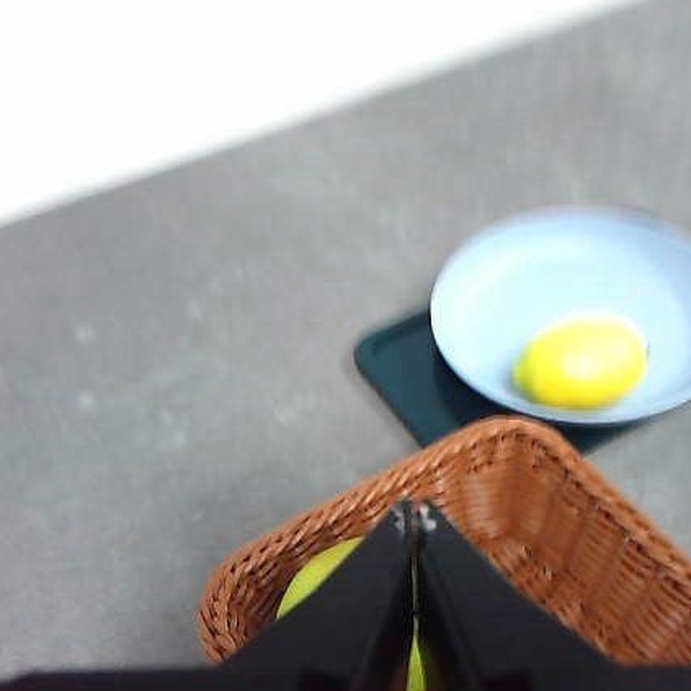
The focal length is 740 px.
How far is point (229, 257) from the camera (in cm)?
63.0
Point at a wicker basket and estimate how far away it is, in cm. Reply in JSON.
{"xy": [512, 484], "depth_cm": 40.0}
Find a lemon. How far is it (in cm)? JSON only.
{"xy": [588, 358], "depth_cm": 44.8}
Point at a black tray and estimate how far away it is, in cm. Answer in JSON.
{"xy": [399, 361], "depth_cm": 52.2}
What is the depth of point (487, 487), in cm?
39.9
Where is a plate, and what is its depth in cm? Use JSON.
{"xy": [534, 268], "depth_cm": 58.0}
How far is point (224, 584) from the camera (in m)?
0.340
